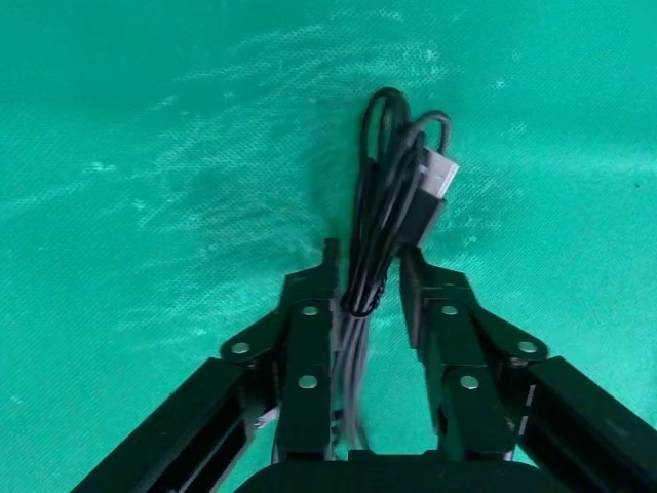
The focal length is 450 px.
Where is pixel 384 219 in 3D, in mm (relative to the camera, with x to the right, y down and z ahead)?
(18, -8, 139)

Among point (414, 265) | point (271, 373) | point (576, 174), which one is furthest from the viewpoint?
point (576, 174)

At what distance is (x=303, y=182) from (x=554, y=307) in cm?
12.0

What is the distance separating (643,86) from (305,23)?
0.131 metres

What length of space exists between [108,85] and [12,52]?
0.091ft

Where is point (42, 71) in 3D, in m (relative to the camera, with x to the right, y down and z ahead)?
(-0.088, -0.054, 0.141)

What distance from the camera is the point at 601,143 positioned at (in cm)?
17.1

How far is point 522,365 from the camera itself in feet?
0.300

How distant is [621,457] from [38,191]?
0.568 ft

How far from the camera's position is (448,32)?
0.500ft

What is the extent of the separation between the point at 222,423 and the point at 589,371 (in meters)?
0.182

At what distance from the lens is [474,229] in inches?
6.82

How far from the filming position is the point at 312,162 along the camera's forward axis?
159mm

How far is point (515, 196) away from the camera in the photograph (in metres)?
0.172

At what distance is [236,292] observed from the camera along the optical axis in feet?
0.553

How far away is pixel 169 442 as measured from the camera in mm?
75

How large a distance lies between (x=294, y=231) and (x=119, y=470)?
0.345 ft

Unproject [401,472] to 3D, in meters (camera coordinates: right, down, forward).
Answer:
(0.011, 0.032, 0.063)

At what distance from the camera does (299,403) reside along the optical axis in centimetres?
8.1

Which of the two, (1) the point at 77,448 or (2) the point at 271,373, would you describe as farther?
(1) the point at 77,448

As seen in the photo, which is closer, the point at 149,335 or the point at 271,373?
the point at 271,373

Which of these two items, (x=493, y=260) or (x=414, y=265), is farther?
(x=493, y=260)

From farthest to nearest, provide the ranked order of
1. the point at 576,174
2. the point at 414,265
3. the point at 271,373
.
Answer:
the point at 576,174
the point at 414,265
the point at 271,373
